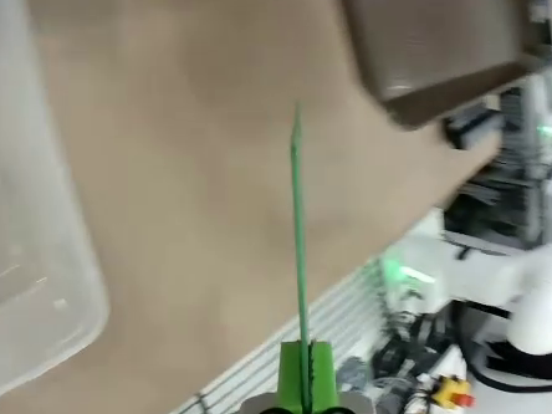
Query: The surface at (285, 107) nearer to the lens than the surface at (133, 318)?
(A) Yes (B) No
Result: B
Query: Give me the range from the camera to the surface at (359, 124).
(A) 272 cm (B) 131 cm (C) 63 cm
Result: C
Query: Tell me how far into the scene the surface at (429, 366) sits, measured from the camera.
(A) 116 cm (B) 55 cm (C) 27 cm (D) 241 cm
Result: A
Query: Based on this photo, what's the distance between the surface at (223, 133) and the surface at (429, 366)?
(A) 168 cm (B) 98 cm (C) 34 cm (D) 58 cm
Result: B
Query: For this image, is the surface at (540, 399) less than 100 cm away from the camera?
(A) Yes (B) No
Result: B
Query: what is distance of the surface at (223, 133) to the camera
(A) 49 cm (B) 23 cm (C) 103 cm (D) 217 cm
Result: A
